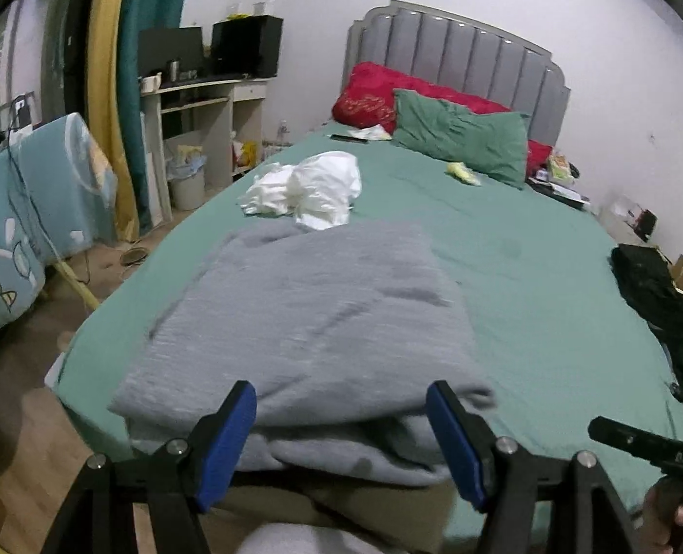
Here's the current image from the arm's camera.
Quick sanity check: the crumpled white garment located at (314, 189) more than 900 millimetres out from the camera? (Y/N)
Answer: N
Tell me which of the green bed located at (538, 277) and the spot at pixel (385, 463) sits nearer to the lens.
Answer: the spot at pixel (385, 463)
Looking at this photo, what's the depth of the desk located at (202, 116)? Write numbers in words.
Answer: one thousand five hundred twenty-one millimetres
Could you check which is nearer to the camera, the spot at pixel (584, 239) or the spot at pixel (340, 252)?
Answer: the spot at pixel (340, 252)
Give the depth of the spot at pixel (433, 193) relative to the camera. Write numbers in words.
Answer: seven hundred thirty-nine millimetres
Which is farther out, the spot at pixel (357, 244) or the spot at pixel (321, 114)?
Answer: the spot at pixel (321, 114)
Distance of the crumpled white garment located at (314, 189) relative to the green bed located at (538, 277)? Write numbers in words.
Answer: four hundred sixty-five millimetres
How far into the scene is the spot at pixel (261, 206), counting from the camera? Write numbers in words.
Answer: five hundred twenty-seven millimetres
